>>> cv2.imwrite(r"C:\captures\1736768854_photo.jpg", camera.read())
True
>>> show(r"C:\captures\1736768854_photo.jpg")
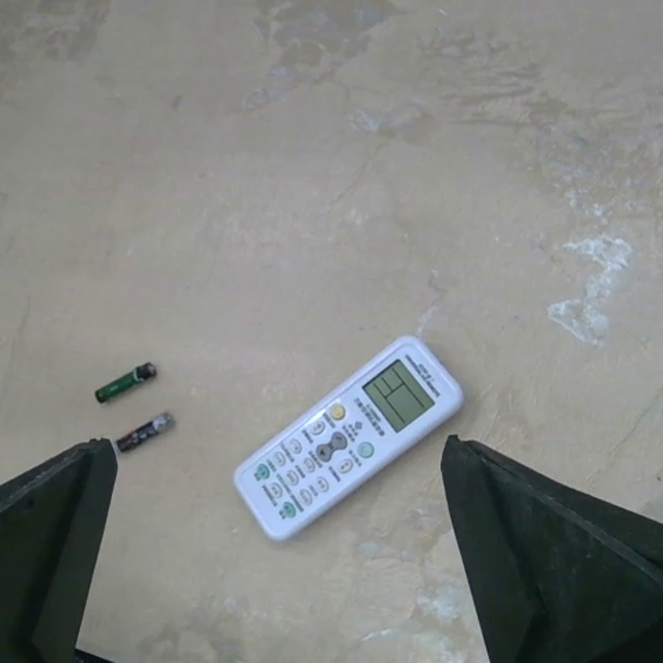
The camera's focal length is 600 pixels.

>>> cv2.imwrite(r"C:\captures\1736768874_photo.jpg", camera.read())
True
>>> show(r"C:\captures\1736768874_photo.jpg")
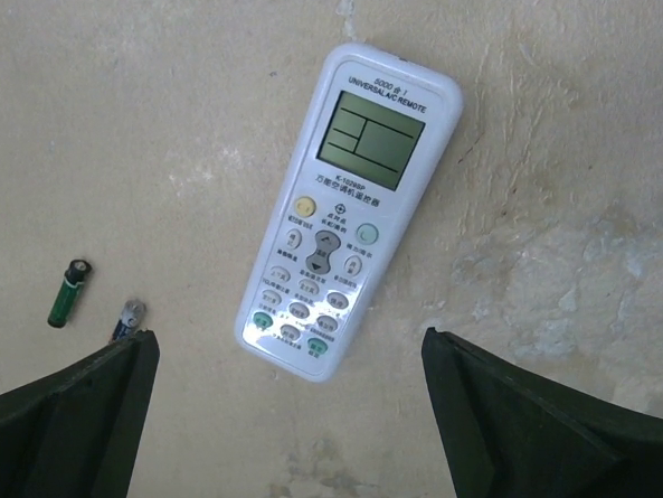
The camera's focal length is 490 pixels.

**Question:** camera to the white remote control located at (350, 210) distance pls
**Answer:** roughly 178 millimetres

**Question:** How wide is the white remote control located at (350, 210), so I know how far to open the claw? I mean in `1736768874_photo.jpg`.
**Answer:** roughly 48 millimetres

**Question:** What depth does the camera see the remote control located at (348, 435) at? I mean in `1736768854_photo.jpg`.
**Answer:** roughly 320 millimetres

